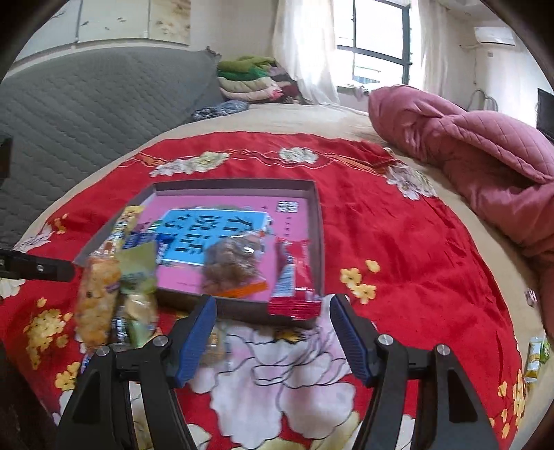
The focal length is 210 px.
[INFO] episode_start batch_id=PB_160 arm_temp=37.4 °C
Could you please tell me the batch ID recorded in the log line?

PB_160

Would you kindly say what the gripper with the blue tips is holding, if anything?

It appears to be open and not holding anything.

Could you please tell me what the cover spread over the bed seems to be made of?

Woven fabric

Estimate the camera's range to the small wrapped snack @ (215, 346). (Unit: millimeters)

About 139 millimeters.

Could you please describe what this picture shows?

A black robotic gripper with blue tips reaches over a bed with a floral cover, where several small packets lie in and beside an open box.

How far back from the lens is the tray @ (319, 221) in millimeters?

About 239 millimeters.

